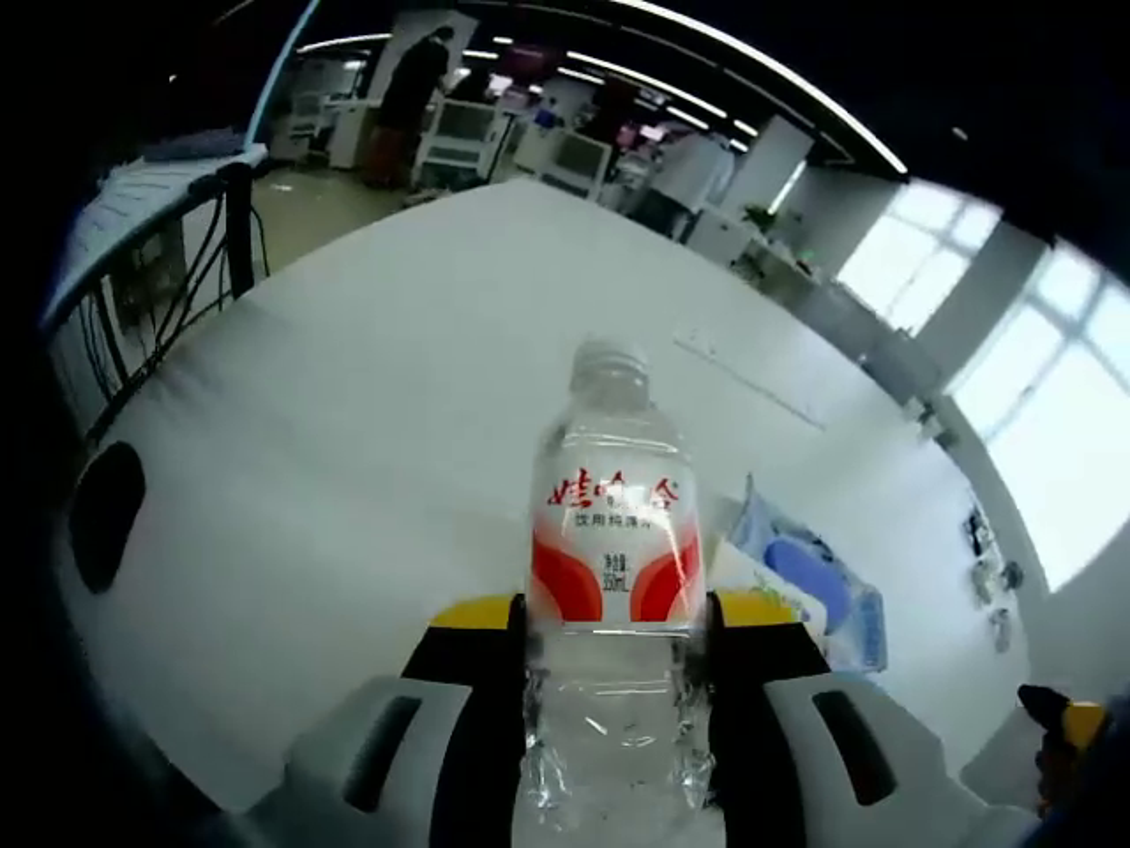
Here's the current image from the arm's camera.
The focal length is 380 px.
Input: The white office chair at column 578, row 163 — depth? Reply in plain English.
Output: The camera sees the white office chair at column 578, row 163 at a depth of 79.3 in.
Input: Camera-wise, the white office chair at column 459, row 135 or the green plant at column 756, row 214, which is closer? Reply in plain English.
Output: Depth-wise, of the white office chair at column 459, row 135 and the green plant at column 756, row 214, the nearer is the white office chair.
